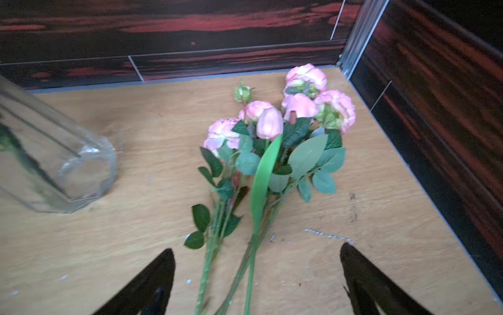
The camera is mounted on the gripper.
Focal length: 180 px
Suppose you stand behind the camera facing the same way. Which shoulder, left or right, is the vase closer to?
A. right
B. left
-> B
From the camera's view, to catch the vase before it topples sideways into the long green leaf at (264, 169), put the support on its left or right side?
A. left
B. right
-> B
